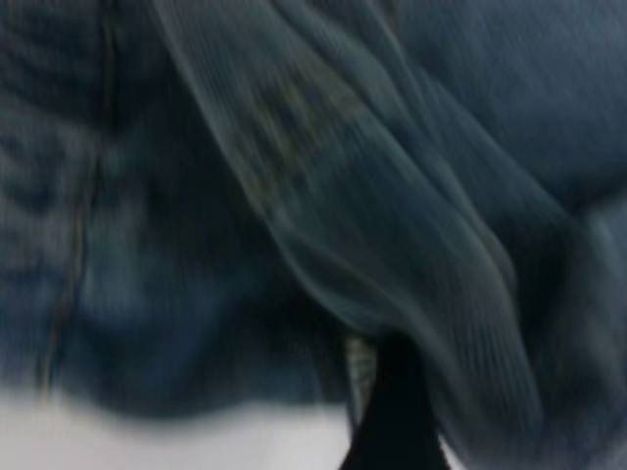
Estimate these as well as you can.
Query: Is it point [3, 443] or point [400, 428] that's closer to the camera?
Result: point [400, 428]
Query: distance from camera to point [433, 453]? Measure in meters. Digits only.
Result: 0.085
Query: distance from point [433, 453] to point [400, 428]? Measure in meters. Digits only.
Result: 0.008
